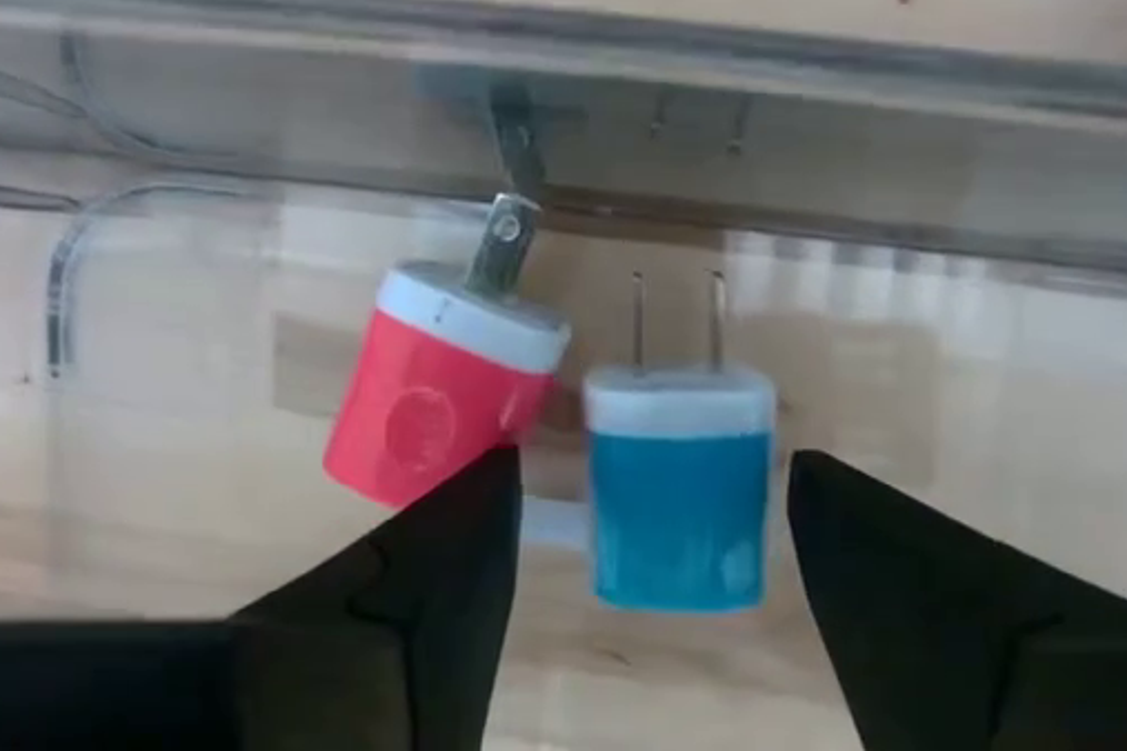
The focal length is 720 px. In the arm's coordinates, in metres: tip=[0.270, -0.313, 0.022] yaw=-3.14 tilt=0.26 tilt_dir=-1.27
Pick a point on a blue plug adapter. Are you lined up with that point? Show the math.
Blue plug adapter: pixel (679, 492)
Where the gripper would land: (658, 478)
Gap right in the image ≈ 0.003 m
Gap up in the image ≈ -0.001 m
Image right, in the arm's axes = (cos(yaw), sin(yaw)) = (cos(-3.14), sin(-3.14)) = (-1.000, -0.002)
Image up, in the arm's axes = (-sin(yaw), cos(yaw)) = (0.002, -1.000)
Move = gap right × image right + gap up × image up = 0.003 × (-1.000, -0.002) + (-0.001) × (0.002, -1.000) = (-0.003, 0.001) m
Goal = tip + move = (0.270, -0.313) + (-0.003, 0.001) = (0.267, -0.312) m
Length of the move = √((-0.003)² + 0.001²) = 0.003 m
Lined up (within 0.02 m)? 0.003 < 0.02, so yes
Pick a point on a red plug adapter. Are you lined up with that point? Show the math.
Red plug adapter: pixel (432, 403)
Where the gripper would land: (658, 478)
Gap right in the image ≈ -0.034 m
Gap up in the image ≈ 0.012 m
Image right, in the arm's axes = (cos(yaw), sin(yaw)) = (cos(-3.14), sin(-3.14)) = (-1.000, -0.002)
Image up, in the arm's axes = (-sin(yaw), cos(yaw)) = (0.002, -1.000)
Move = gap right × image right + gap up × image up = -0.034 × (-1.000, -0.002) + 0.012 × (0.002, -1.000) = (0.034, -0.012) m
Goal = tip + move = (0.270, -0.313) + (0.034, -0.012) = (0.304, -0.325) m
Length of the move = √(0.034² + (-0.012)²) = 0.036 m
Lined up (within 0.02 m)? 0.036 ≥ 0.02, so no
